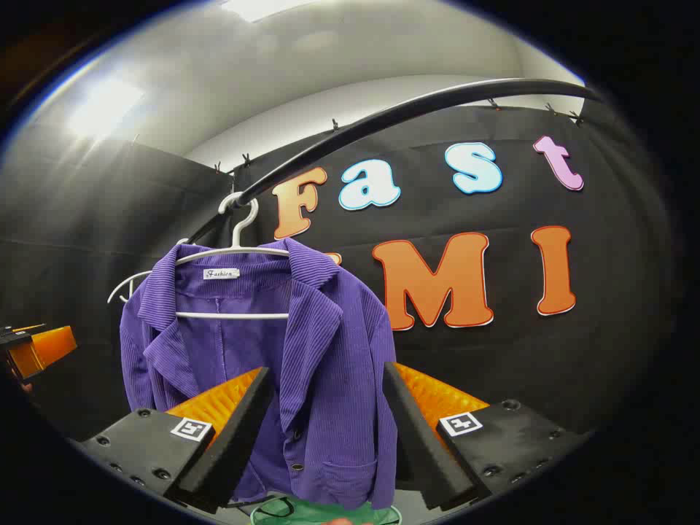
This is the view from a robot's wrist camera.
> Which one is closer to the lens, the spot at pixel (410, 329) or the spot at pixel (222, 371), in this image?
The spot at pixel (222, 371).
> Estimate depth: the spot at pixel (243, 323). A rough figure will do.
0.30m.
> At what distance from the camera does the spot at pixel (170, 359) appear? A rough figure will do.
0.21m.
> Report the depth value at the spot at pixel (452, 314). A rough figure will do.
0.64m.
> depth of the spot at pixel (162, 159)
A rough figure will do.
0.85m.
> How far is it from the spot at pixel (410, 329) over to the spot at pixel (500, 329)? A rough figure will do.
0.29m.
